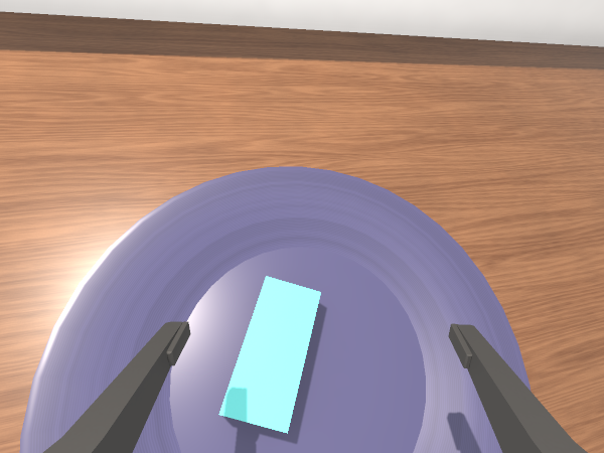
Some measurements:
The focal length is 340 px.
To be level with the block at pixel <272, 356>, the gripper must still advance 3.4 cm.
Of the surface at <11, 170> and the plate at pixel <358, 338>, the one the claw is nearest to is the plate at pixel <358, 338>.
Your fingertips get to the surface at <524, 106> if you move the hand 21.2 cm to the right, 4.9 cm up and 27.6 cm forward.
From the end effector fingertips to the surface at <436, 319> it is 11.6 cm.
